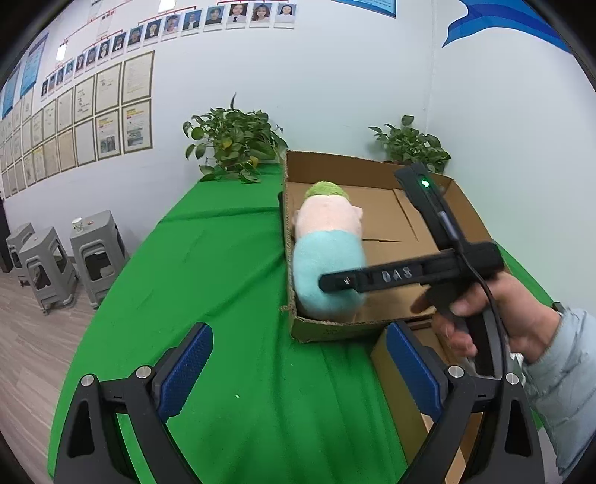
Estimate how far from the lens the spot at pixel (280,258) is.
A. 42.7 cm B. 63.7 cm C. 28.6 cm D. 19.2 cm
A.
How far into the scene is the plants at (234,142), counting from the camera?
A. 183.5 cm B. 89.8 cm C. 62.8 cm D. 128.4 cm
B.
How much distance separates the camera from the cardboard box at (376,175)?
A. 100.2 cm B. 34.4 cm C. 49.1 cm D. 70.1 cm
C.
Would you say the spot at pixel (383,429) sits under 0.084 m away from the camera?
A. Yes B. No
B.
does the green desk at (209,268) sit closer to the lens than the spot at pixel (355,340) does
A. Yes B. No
B.
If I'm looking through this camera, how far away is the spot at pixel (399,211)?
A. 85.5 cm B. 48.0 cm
B.
